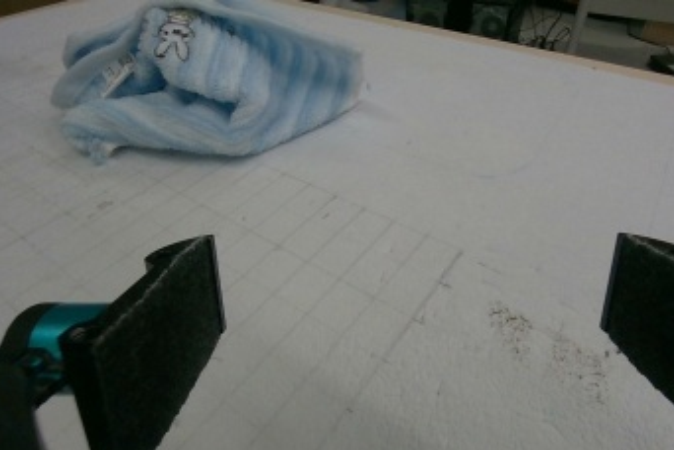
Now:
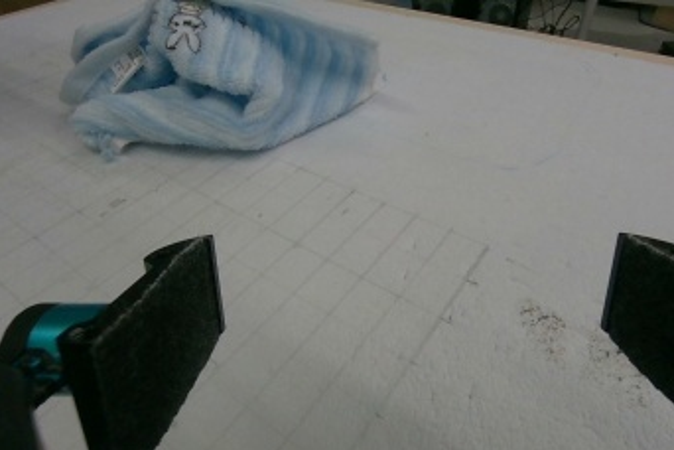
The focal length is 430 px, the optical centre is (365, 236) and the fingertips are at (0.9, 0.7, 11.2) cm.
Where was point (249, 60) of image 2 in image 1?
[236, 69]
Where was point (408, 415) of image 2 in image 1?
[378, 410]
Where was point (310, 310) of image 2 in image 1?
[288, 310]
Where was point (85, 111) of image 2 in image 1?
[75, 115]
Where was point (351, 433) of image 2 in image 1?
[323, 426]
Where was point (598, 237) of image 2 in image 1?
[567, 243]
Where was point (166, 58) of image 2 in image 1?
[155, 65]
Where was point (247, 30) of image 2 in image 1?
[235, 40]
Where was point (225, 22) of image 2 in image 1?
[214, 32]
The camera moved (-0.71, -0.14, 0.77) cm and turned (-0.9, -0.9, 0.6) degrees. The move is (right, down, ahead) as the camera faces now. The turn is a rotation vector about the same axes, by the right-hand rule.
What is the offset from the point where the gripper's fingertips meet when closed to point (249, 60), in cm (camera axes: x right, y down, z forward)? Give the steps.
Match in image 1: (236, 69)
Lens distortion: small
With the camera's turn undone = (236, 69) rotated by (0.9, 0.9, -0.6) degrees = (241, 63)
Shift in x = 241 − 249 = -8 px, too small to triangulate
Depth ≈ 24.5 cm
Right of the camera = (x − centre x) × depth ÷ focal length = (249 − 365) × 24.5 ÷ 430 = -6.6 cm
Down from the camera = (y − centre y) × depth ÷ focal length = (60 − 236) × 24.5 ÷ 430 = -10.0 cm
From the fingertips = (right, down, depth) − fingertips = (-6.6, -10.0, 24.5) − (0.9, 0.7, 11.2) = (-7.5, -10.7, 13.3) cm
If I closed now, would that point be between the fingertips? no
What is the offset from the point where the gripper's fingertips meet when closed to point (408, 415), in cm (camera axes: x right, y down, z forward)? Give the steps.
Match in image 1: (378, 410)
Lens distortion: small
With the camera's turn undone = (378, 410) rotated by (0.9, 0.9, -0.6) degrees = (386, 402)
Shift in x = 386 − 408 = -22 px
Pixels from centre = 386 − 365 = 21 px
Depth = (focal length × move right − pixels from centre × move ahead) ÷ shift = (430 × (-0.71) − 21 × 0.77) ÷ (-22) = (-305.3 − 16.17) ÷ (-22) = -321.47 ÷ (-22) = 14.6 cm
Right of the camera = (x − centre x) × depth ÷ focal length = (408 − 365) × 14.6 ÷ 430 = 1.5 cm
Down from the camera = (y − centre y) × depth ÷ focal length = (415 − 236) × 14.6 ÷ 430 = 6.1 cm
From the fingertips = (right, down, depth) − fingertips = (1.5, 6.1, 14.6) − (0.9, 0.7, 11.2) = (0.6, 5.4, 3.4) cm
If I closed now, would that point be between the fingertips? no
